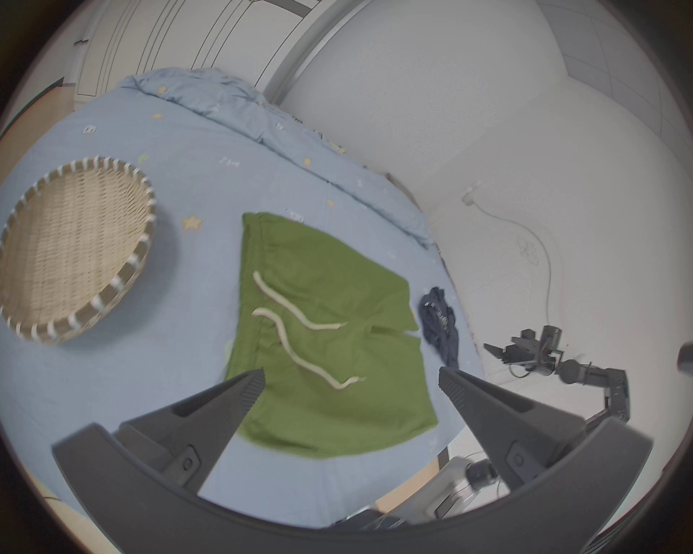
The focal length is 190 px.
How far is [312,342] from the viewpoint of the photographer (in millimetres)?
294

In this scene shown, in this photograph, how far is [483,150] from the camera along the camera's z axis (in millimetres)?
1258

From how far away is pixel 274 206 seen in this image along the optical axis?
1.355 feet

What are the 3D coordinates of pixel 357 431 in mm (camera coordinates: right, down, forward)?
(16, 233, 233)

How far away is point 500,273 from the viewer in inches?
38.14

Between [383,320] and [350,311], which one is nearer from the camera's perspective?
[350,311]

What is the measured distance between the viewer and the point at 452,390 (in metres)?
0.075

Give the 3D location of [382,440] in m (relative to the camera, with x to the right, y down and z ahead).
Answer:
(0.066, 0.305, 0.276)

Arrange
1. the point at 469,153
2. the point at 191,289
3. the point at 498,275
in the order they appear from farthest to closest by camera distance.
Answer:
the point at 469,153 → the point at 498,275 → the point at 191,289

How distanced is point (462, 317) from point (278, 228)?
1.097 m

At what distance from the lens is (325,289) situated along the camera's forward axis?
1.228 feet

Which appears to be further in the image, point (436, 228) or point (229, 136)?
point (436, 228)

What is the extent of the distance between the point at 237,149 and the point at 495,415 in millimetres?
661

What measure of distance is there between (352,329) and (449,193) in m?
1.676

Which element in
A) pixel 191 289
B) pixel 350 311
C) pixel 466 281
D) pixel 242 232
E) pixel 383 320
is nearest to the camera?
pixel 191 289

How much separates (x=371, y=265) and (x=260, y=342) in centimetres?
37.0

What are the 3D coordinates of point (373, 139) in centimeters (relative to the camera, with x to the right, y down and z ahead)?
(23.8, -120.7, 139.2)

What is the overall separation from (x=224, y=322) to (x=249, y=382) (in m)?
0.203

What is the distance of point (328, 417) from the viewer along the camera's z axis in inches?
8.49

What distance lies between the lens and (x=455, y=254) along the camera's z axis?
125.6 cm

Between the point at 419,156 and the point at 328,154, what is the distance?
1343mm

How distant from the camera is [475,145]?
1.345 meters

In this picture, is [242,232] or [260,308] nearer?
[260,308]
